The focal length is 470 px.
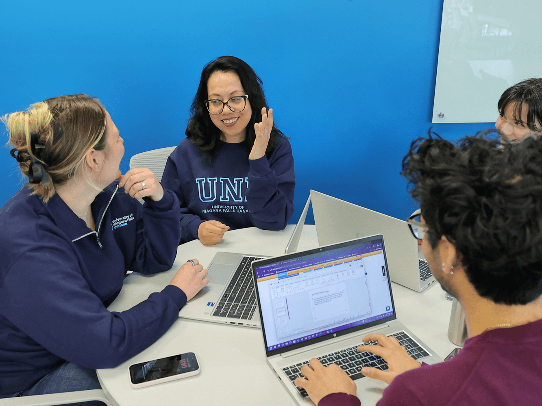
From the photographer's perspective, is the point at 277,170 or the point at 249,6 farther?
the point at 249,6

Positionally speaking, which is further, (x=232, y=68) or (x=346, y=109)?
(x=346, y=109)

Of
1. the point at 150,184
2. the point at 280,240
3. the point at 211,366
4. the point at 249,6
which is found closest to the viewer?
the point at 211,366

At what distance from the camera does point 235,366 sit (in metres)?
1.16

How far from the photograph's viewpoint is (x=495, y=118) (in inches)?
104

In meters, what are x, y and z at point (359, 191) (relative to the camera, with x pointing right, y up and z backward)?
(0.53, 0.07, -2.83)

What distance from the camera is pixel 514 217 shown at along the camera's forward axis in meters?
0.74

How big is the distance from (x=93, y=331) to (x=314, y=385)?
1.74ft

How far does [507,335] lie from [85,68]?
2425 mm

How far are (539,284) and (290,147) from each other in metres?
1.48

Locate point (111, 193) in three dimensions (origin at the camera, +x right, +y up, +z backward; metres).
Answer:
(-0.51, 0.03, -1.52)

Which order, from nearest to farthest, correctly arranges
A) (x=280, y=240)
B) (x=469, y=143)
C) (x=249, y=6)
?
(x=469, y=143) → (x=280, y=240) → (x=249, y=6)

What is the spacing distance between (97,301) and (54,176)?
0.34 m

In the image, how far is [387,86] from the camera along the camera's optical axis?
8.51 ft

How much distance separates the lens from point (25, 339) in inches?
50.0

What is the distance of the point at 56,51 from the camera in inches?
98.8

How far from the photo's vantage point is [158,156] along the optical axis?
243 cm

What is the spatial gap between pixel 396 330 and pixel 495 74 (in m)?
1.89

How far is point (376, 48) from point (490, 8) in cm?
60

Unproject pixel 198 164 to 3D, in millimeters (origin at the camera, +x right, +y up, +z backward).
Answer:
(-321, 171, -2117)

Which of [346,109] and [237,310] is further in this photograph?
[346,109]

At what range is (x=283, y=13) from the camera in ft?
8.08

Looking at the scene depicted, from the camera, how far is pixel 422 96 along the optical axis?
2.61 meters
